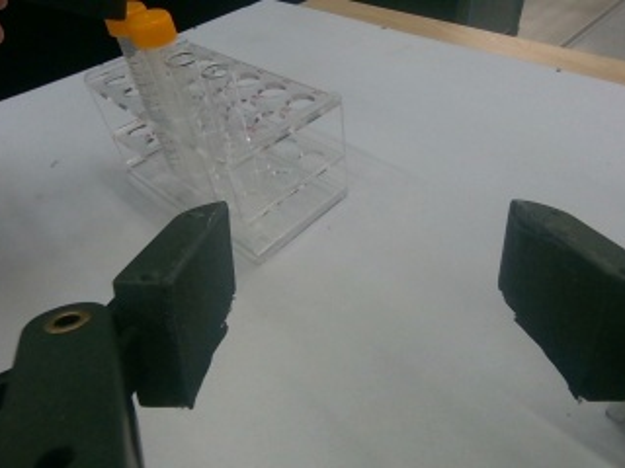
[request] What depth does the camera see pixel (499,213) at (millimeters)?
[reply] 256 mm or so.
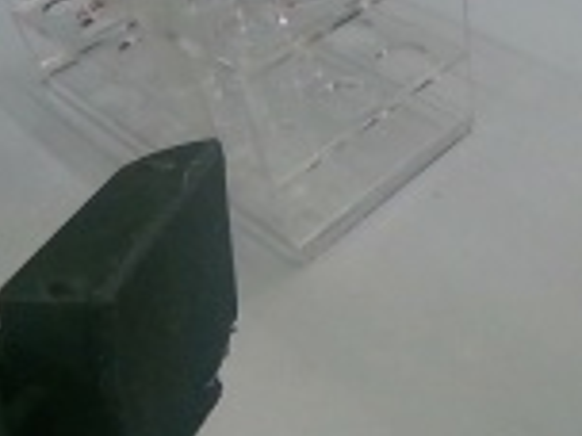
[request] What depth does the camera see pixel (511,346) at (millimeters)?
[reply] 215 mm or so.
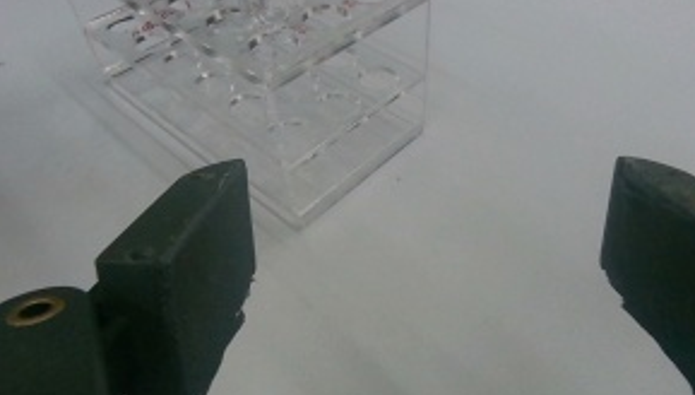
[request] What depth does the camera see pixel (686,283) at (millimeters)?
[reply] 75 mm or so.
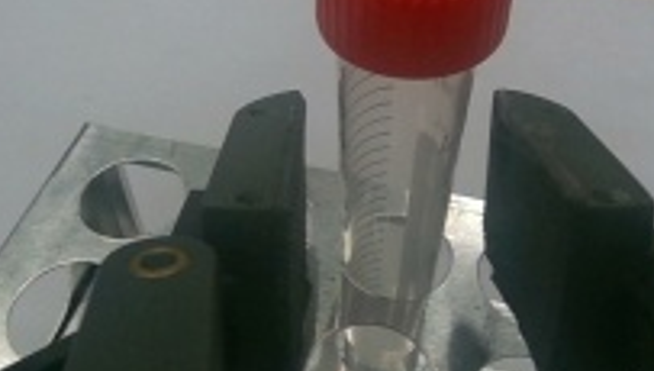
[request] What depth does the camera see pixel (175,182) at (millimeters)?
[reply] 126 mm or so.
